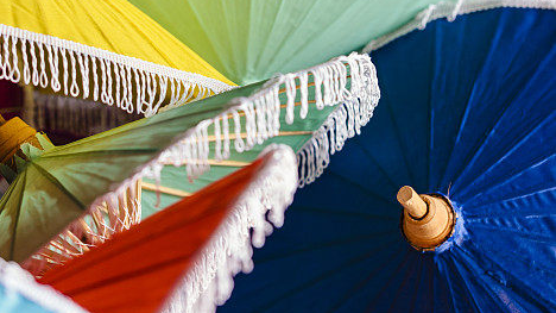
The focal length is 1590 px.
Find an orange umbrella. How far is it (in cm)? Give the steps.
Position in the image: (183, 251)
Edges: (90, 311), (295, 177)
Apparent size = sqrt((295 - 90)^2 + (311 - 177)^2) = 245 px
Physical size: about 17.2 cm
Distance from the camera = focal length * physical size / apparent size = 1590 * 17.2 / 245 = 111.6 cm
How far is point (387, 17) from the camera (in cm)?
148.2
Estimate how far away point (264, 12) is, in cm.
144.7
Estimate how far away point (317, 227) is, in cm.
149.5
